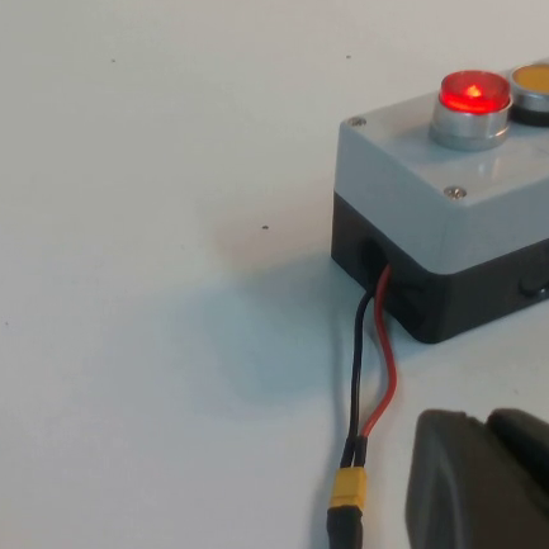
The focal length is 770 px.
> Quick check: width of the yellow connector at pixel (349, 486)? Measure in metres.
Something like 0.010 metres.
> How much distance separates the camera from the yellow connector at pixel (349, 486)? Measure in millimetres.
Looks like 247 millimetres.
